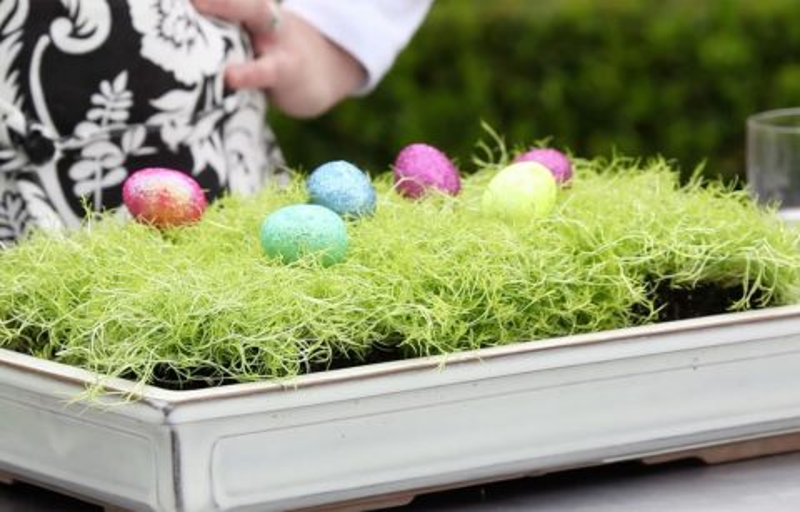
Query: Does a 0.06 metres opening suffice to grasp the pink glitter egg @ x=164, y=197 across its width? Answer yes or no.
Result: yes
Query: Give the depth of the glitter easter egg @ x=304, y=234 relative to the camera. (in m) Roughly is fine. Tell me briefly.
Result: Along the camera's viewing axis, the glitter easter egg @ x=304, y=234 is 1.6 metres out.
